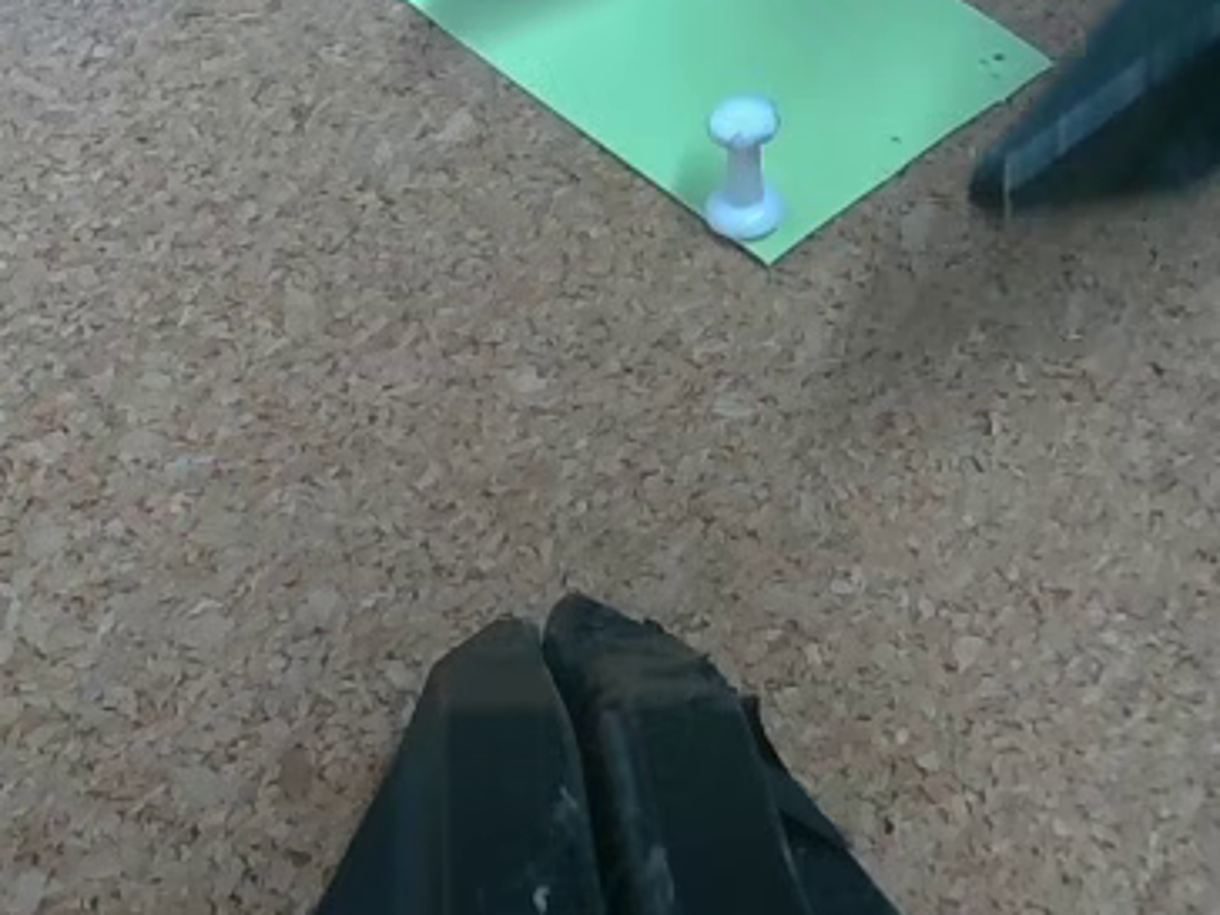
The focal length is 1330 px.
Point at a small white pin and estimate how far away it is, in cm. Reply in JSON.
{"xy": [742, 169], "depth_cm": 13.0}
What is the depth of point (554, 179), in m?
0.139
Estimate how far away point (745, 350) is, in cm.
12.6
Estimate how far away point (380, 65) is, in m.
0.148
